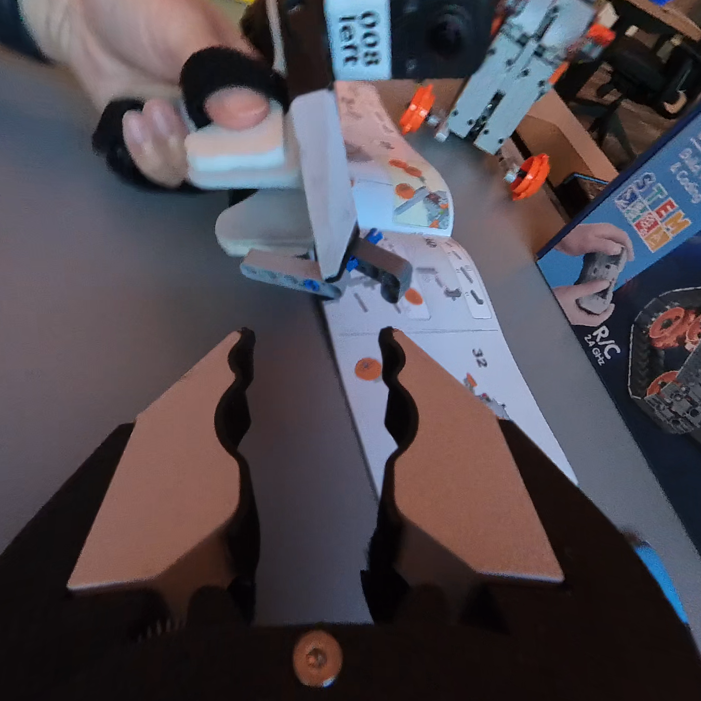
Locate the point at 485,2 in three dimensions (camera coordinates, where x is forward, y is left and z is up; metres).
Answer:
(0.201, -0.060, 0.157)

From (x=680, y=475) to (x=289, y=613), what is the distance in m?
0.242

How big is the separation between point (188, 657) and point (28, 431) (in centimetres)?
13.3

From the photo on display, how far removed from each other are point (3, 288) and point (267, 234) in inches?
4.30

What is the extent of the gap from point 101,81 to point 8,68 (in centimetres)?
8.3

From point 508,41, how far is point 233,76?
29.5 cm

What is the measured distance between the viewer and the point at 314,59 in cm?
14.8

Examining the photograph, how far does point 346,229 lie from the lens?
14.2 cm

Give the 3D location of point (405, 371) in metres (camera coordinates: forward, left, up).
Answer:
(0.110, -0.014, -0.006)

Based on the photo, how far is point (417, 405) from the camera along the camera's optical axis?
0.098 metres

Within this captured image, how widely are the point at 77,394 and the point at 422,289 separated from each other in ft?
0.628

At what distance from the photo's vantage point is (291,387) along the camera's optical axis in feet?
0.639

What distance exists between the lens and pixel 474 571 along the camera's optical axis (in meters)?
0.063

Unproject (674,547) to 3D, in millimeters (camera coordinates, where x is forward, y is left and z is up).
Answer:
(242, -179, -111)

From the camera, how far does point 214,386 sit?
101 mm

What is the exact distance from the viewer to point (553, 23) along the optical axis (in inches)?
13.41

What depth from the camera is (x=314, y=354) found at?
8.28 inches

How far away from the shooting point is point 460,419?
0.310ft
